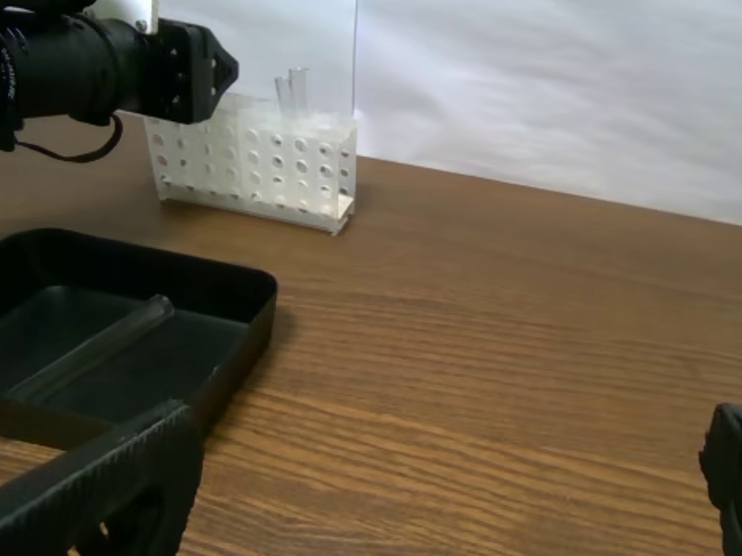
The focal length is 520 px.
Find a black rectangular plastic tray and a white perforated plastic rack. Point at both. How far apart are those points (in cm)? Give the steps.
Black rectangular plastic tray: pixel (40, 293), depth ≈ 36.1 cm
White perforated plastic rack: pixel (264, 163), depth ≈ 46.5 cm
Difference across the image ≈ 16.3 cm
Depth difference = 46.5 - 36.1 = 10.4 cm
Total distance = √(difference across the image² + depth difference²) = √(16.3² + 10.4²) = 19.3 cm
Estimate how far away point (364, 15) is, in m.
0.55
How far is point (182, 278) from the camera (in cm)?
35.5
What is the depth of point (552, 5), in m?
0.53
